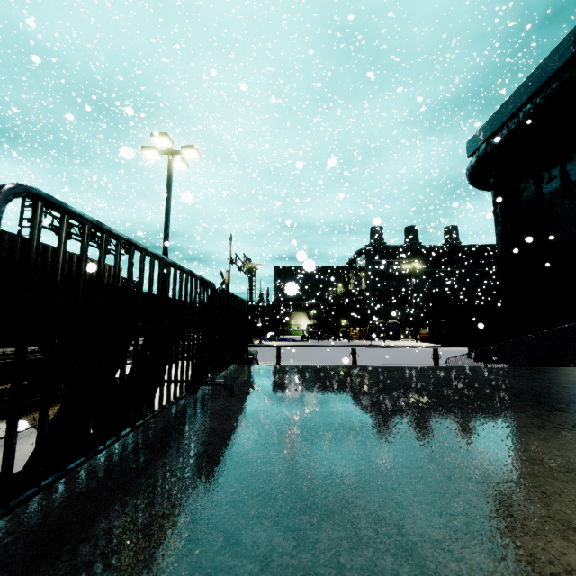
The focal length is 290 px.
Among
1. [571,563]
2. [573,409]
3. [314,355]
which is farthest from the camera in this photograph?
[314,355]

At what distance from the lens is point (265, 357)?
20.9 m

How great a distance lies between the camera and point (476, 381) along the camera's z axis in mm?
3242

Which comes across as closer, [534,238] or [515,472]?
[515,472]

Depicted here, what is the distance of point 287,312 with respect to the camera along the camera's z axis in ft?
201

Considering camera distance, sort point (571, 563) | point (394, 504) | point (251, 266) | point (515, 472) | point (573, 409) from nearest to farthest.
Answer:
point (571, 563) < point (394, 504) < point (515, 472) < point (573, 409) < point (251, 266)

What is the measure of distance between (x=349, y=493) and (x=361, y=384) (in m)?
2.05

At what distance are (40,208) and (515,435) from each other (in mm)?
2396

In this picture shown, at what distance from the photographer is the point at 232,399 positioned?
7.89 ft

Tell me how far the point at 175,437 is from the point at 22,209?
20.6 m

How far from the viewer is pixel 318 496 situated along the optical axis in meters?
1.04

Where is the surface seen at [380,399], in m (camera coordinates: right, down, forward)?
(0.78, 0.94, 2.43)

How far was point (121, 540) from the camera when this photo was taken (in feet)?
2.71

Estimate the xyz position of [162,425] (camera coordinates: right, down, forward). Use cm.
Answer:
(-77, 85, 177)

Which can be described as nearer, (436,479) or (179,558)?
(179,558)

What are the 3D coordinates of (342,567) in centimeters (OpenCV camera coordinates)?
(14, 71, 74)

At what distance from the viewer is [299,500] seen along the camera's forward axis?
39.9 inches

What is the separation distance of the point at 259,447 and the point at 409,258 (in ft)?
161

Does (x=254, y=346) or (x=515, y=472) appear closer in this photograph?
(x=515, y=472)

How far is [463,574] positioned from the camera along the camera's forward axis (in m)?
0.72

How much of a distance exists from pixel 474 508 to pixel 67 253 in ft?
32.8

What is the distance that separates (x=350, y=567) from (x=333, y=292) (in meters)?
61.6

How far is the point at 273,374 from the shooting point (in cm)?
360
